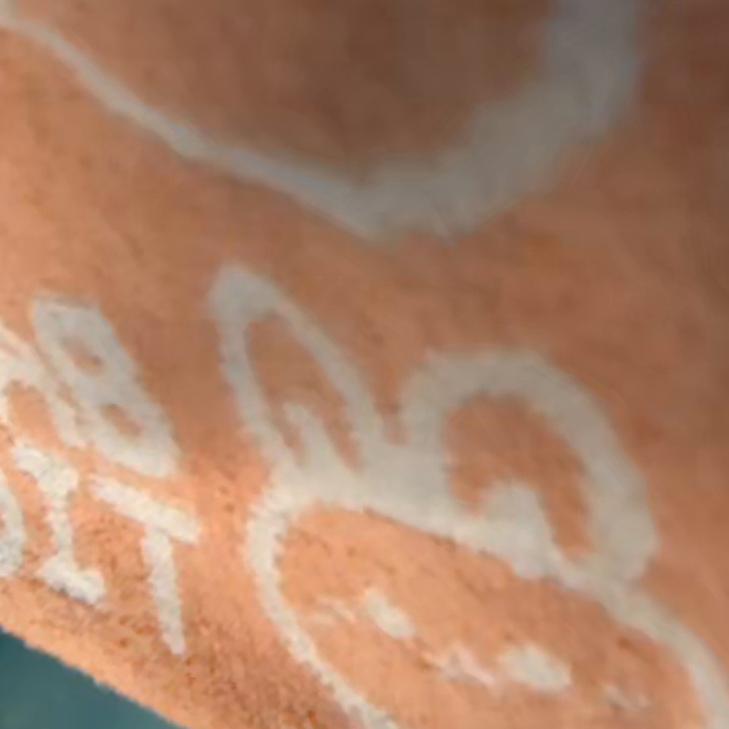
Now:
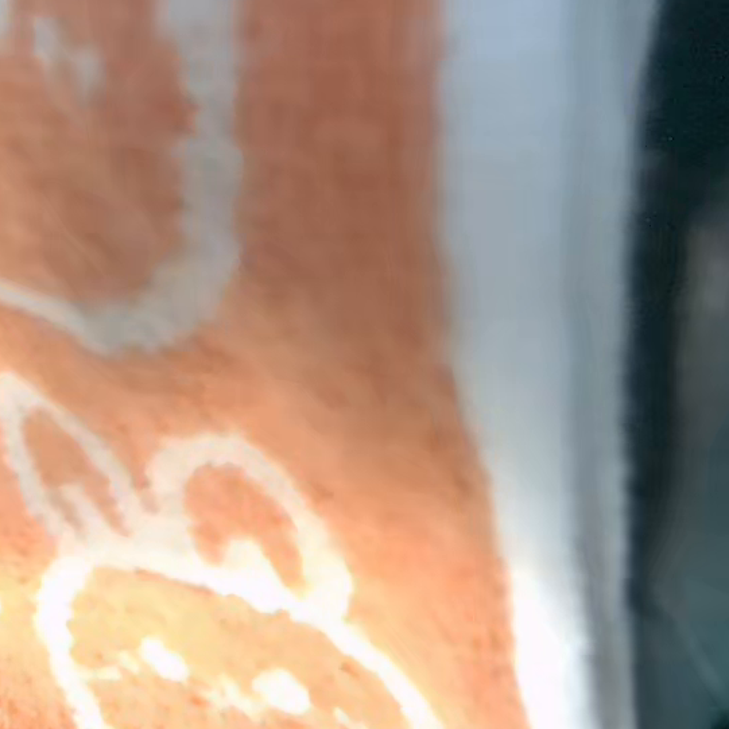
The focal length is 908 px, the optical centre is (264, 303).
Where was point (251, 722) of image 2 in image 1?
[489, 694]
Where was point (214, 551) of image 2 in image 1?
[472, 497]
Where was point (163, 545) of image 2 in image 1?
[405, 483]
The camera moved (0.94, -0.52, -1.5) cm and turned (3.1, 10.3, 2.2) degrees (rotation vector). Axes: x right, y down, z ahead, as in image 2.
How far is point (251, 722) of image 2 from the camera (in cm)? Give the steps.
In image 1: (489, 694)
Lens distortion: small, but non-square pixels can throw off triangulation
Depth ≈ 11.1 cm
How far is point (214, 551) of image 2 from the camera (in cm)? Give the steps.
In image 1: (472, 497)
Lens distortion: small, but non-square pixels can throw off triangulation
Depth ≈ 10.1 cm
